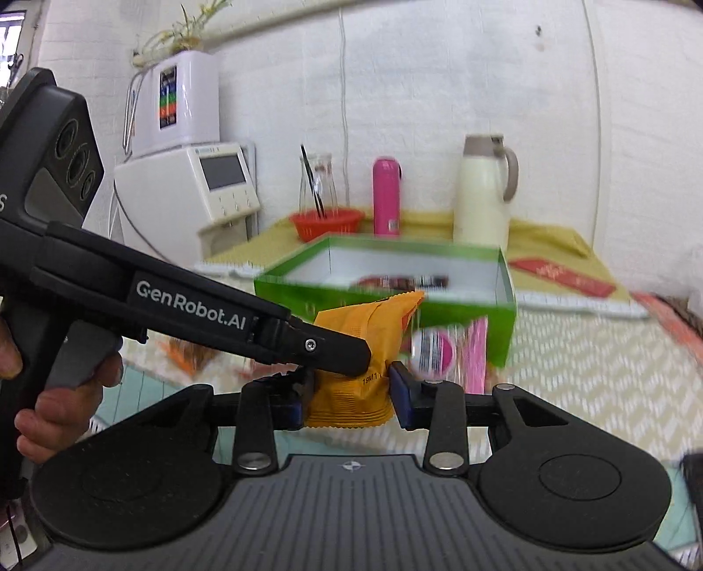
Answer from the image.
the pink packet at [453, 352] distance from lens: 260 millimeters
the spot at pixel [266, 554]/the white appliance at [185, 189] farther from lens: the white appliance at [185, 189]
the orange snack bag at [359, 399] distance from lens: 120 millimeters
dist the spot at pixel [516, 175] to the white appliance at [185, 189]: 782 millimeters
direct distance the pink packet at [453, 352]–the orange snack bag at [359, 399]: 162 millimeters
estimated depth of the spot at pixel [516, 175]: 571 millimeters
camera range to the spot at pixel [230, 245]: 919 millimeters
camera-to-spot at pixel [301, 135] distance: 849 millimeters
